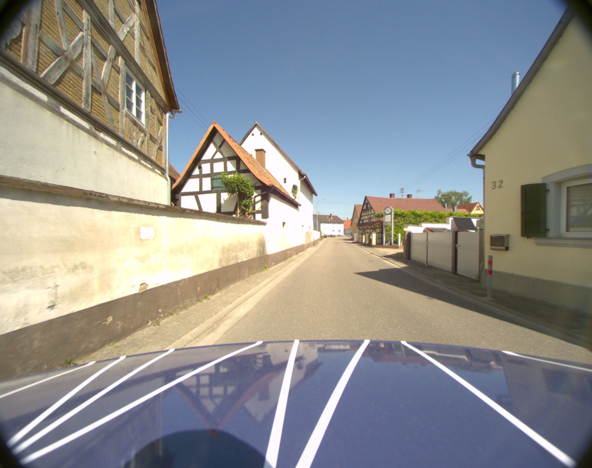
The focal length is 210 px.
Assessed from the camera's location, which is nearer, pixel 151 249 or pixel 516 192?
pixel 151 249

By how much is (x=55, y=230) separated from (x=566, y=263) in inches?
324

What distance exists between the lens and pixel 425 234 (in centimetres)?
1003

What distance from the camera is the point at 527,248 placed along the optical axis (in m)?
4.79

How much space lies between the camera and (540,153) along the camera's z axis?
4.49 metres

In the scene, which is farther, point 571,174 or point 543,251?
point 543,251

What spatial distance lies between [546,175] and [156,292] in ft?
26.4

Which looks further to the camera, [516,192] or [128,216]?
[516,192]

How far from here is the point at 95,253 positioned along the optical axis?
8.31 ft

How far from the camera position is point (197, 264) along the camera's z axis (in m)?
4.41

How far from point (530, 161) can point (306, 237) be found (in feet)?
48.8

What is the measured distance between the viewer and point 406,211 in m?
23.2

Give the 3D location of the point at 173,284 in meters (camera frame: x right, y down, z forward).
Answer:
(-2.23, 0.87, 3.75)

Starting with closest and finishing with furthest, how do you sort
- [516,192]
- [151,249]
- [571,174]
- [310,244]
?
[151,249] → [571,174] → [516,192] → [310,244]

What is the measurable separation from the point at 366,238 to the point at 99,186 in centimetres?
2670

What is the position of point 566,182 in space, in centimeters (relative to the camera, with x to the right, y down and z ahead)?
(559, -113, 432)

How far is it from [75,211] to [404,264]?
35.2 feet

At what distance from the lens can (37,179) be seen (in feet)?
10.7

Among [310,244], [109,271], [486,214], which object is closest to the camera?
[109,271]

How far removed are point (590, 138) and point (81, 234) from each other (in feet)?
27.0

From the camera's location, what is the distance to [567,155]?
411 centimetres

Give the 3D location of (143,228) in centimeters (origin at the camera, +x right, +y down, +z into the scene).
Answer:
(-236, -12, 319)

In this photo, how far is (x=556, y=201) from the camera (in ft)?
14.5
